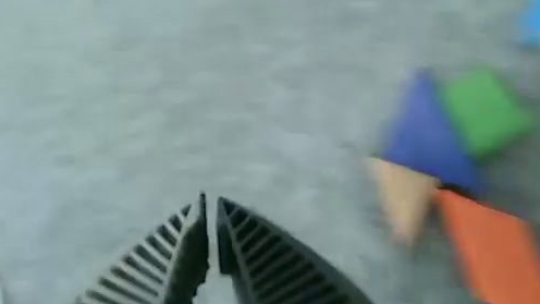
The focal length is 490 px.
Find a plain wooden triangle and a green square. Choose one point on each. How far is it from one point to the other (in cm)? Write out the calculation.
Plain wooden triangle: pixel (405, 190), depth ≈ 22.5 cm
Green square: pixel (490, 119), depth ≈ 22.2 cm
Difference across the image ≈ 4.9 cm
Depth difference = 22.5 - 22.2 = 0.3 cm
Total distance = sqrt(difference across the image^2 + depth difference^2) = sqrt(4.9^2 + 0.3^2) = 4.9 cm
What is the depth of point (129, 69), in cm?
33.6
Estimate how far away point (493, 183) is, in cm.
22.1
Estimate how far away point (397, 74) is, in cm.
25.5
